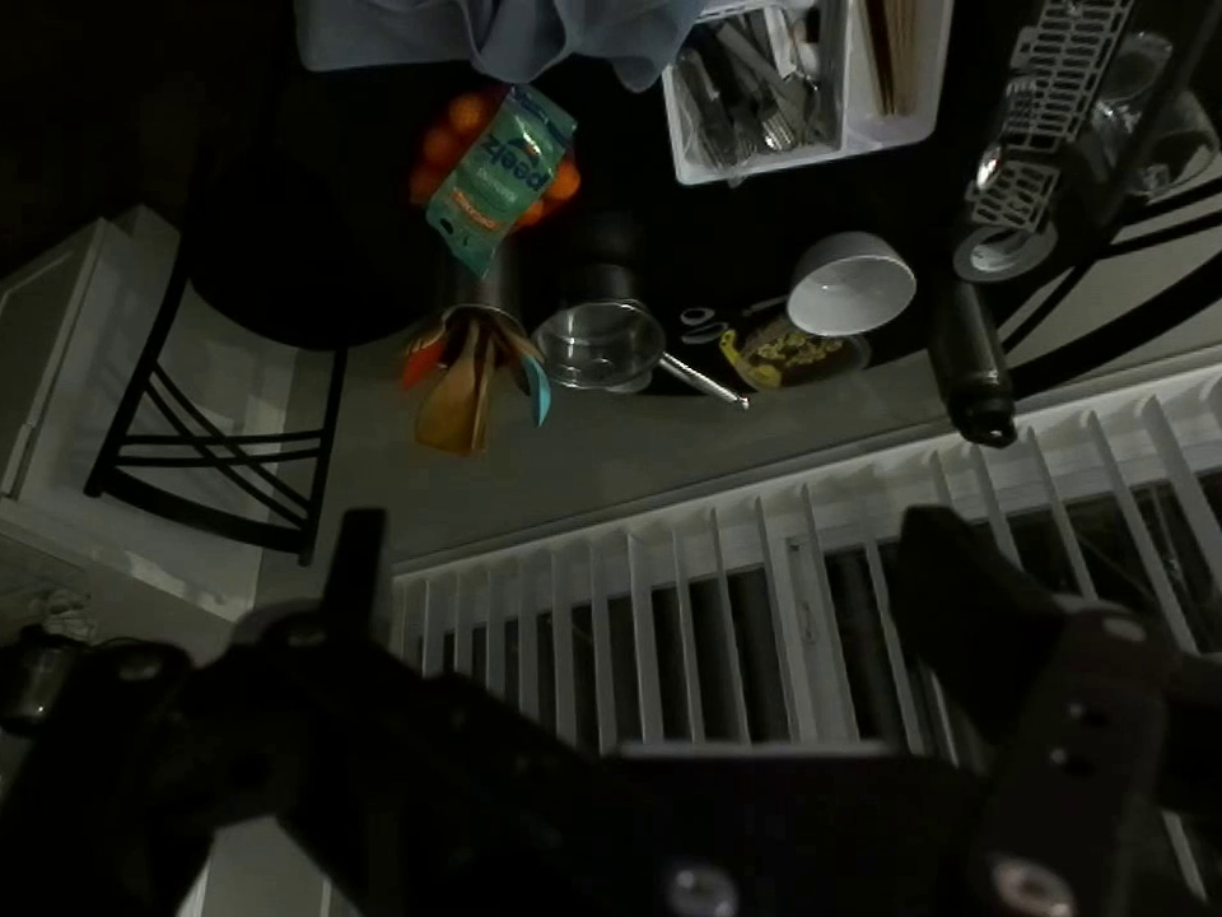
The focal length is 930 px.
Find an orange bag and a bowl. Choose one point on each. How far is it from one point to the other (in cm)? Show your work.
Orange bag: at (495, 178), depth ≈ 119.1 cm
Bowl: at (850, 283), depth ≈ 130.1 cm
Difference across the image ≈ 50.9 cm
Depth difference = 130.1 - 119.1 = 11.0 cm
Distance = √(difference across the image² + depth difference²) = √(50.9² + 11.0²) = 52.1 cm
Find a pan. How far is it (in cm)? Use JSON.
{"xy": [600, 343], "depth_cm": 148.1}
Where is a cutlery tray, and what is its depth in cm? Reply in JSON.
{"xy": [845, 121], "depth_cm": 106.0}
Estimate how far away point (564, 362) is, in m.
1.484
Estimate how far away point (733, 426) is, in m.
1.864
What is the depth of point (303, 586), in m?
2.121
